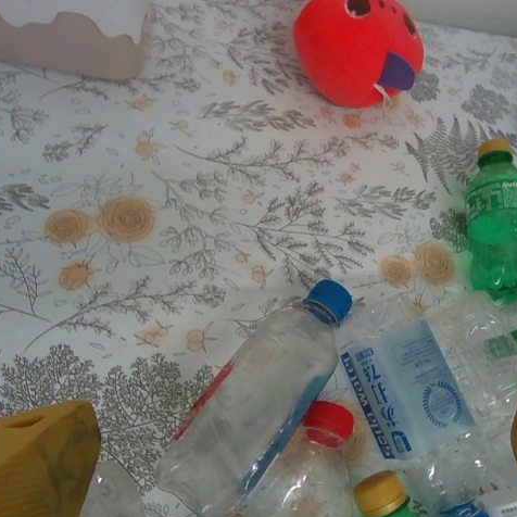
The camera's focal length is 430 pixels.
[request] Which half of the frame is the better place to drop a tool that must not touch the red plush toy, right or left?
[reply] left
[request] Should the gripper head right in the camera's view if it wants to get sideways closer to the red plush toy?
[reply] yes
